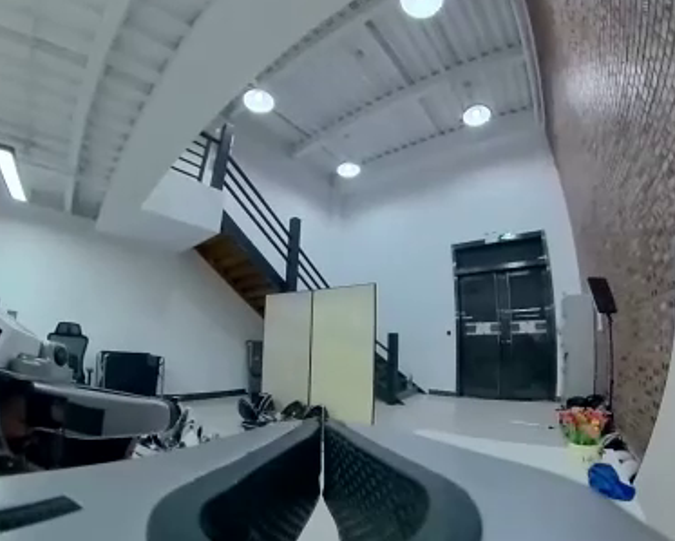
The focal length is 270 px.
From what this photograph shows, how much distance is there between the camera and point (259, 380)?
4.85 meters

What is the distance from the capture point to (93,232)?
3167 mm

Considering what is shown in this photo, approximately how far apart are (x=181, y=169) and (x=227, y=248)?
1.42 metres

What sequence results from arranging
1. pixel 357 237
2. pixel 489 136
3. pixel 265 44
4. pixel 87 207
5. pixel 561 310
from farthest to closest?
pixel 357 237, pixel 489 136, pixel 561 310, pixel 87 207, pixel 265 44

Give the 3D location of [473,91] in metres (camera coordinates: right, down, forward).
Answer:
(2.858, -3.796, 4.897)

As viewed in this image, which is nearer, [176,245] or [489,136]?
[176,245]

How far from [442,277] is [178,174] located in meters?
5.34

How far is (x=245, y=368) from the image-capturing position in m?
4.87

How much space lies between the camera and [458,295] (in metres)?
5.62

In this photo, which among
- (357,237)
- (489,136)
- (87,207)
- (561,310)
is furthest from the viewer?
(357,237)

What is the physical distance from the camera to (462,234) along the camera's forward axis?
5791 millimetres

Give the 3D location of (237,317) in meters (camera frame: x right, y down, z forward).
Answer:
(-1.925, 0.899, 4.982)

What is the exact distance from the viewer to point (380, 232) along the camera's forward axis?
22.791 feet

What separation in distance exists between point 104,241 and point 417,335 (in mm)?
6190

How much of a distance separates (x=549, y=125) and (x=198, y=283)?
7.33 metres

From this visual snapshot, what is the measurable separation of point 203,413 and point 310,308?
223.9 cm

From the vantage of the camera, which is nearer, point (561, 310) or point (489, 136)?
point (561, 310)

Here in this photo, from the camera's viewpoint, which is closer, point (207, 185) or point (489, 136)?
point (207, 185)

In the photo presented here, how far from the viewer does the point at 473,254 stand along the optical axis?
5.61 m

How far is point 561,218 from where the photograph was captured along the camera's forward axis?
15.128ft

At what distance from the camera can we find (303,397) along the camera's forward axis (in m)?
3.28

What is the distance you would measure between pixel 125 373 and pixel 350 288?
127.24 inches

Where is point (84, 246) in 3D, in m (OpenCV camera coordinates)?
(-3.657, -0.407, 3.044)
